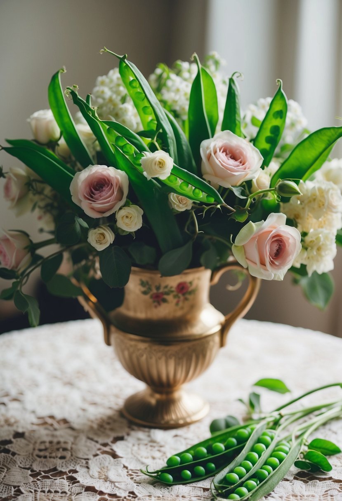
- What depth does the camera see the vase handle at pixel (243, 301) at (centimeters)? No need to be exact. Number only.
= 86
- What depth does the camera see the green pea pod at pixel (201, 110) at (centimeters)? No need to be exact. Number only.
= 76
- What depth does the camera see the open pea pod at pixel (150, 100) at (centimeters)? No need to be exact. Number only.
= 73
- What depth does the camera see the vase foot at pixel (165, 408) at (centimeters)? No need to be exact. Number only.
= 85
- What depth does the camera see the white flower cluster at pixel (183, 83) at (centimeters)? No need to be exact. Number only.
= 85
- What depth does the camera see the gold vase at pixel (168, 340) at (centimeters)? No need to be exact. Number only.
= 80
